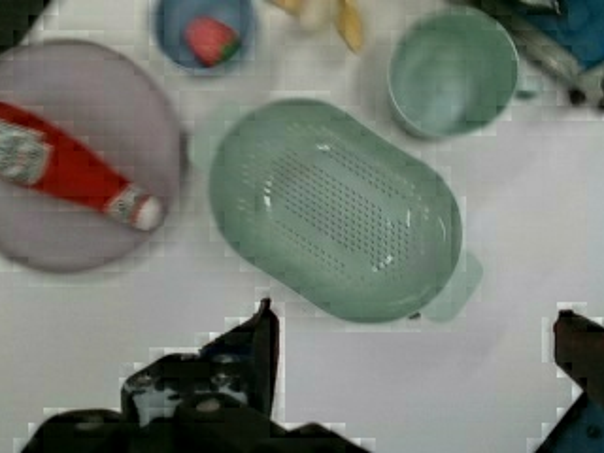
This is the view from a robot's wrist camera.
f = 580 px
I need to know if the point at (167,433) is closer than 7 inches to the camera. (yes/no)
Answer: yes
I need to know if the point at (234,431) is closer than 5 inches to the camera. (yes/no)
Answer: yes
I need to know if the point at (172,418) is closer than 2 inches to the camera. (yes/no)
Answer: no
